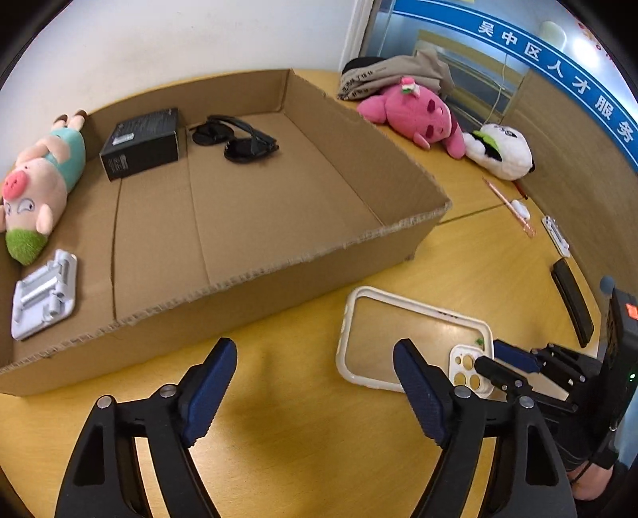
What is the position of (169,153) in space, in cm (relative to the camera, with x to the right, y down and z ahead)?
(-17.3, -14.4, 22.6)

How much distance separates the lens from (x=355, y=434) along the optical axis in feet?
0.445

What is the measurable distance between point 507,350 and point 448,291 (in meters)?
0.085

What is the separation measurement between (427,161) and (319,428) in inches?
16.30

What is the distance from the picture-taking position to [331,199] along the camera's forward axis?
243mm

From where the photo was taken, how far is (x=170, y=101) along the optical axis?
0.789 feet

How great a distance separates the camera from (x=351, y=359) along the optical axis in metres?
0.164

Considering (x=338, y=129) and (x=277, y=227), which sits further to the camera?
(x=338, y=129)

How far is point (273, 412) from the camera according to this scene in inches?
5.39

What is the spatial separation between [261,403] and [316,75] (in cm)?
86.0

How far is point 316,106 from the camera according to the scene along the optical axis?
264 mm

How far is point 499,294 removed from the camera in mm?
224

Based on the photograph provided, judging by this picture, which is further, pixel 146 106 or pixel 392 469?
pixel 146 106

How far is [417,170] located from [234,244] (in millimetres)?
162

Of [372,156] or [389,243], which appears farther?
[372,156]

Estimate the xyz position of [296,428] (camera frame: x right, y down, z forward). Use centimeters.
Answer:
(-1.2, 9.8, 13.4)

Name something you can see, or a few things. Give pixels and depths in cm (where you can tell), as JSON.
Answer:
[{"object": "bright pink plush", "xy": [419, 116], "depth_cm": 33.0}, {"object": "black rectangular carton", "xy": [142, 142], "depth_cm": 19.4}, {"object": "folded silver-white stand", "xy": [44, 295]}, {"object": "teal shirt", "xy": [75, 151]}, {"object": "shallow brown cardboard box", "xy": [247, 275], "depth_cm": 9.5}]

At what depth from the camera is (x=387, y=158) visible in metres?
0.198
